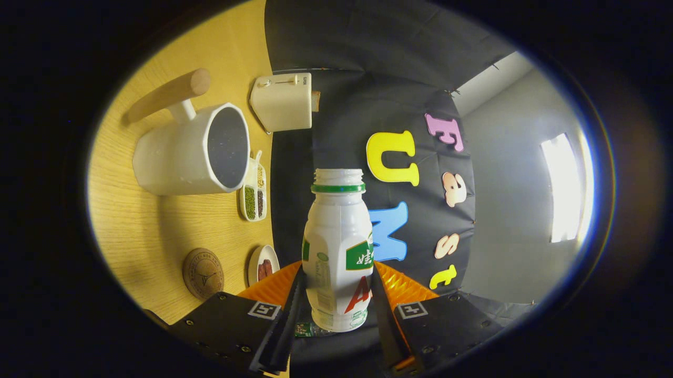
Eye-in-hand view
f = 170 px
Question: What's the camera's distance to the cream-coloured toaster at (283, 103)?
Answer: About 13.7 in.

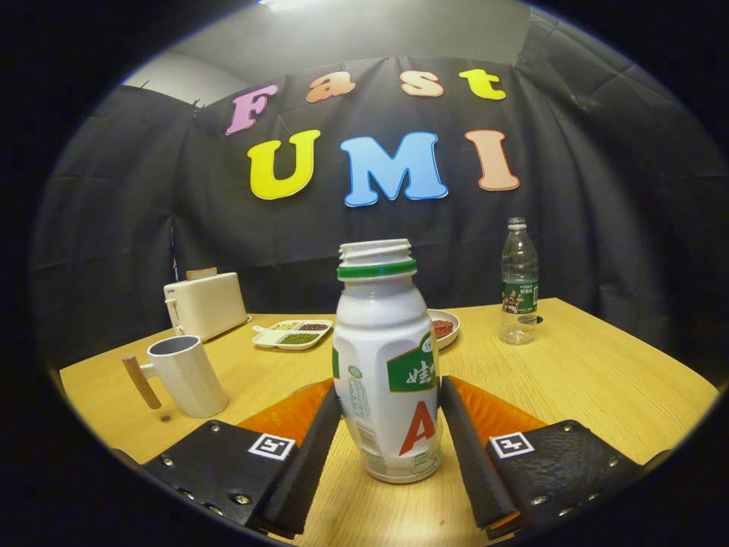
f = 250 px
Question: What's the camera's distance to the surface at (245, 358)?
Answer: About 15.3 in.

